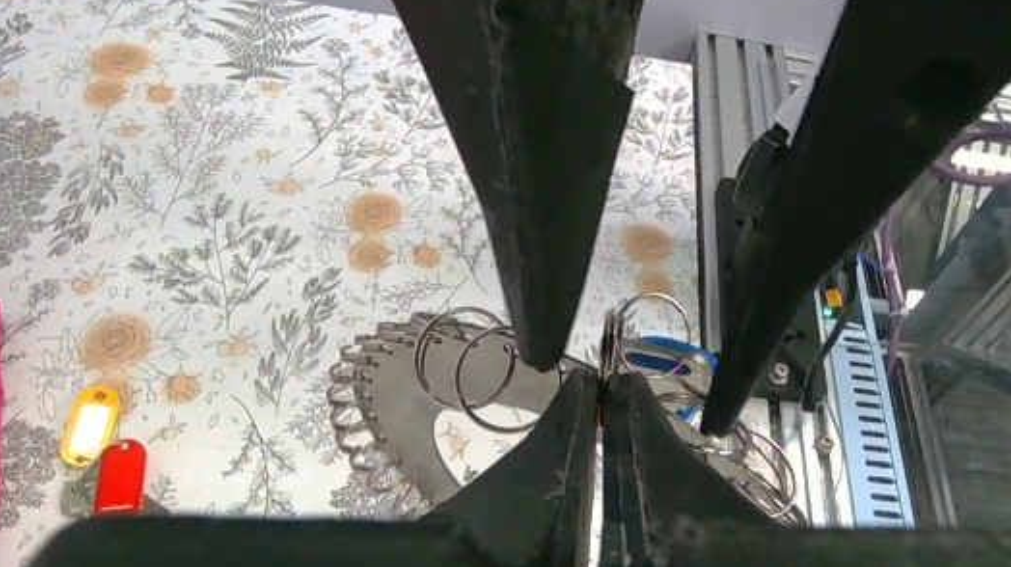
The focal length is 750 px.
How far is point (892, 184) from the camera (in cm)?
8.2
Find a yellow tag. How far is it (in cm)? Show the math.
Pixel: (95, 413)
Opposite edges: (77, 466), (103, 387)
Size in pixels = √((103 − 77)² + (466 − 387)²) = 83 px
Physical size ≈ 4.6 cm
Depth = focal length × physical size / size in pixels = 750 × 4.6 / 83 = 41.6 cm
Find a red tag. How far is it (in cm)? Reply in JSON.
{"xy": [120, 477], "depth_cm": 39.6}
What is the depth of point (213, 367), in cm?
45.3
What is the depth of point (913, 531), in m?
0.03
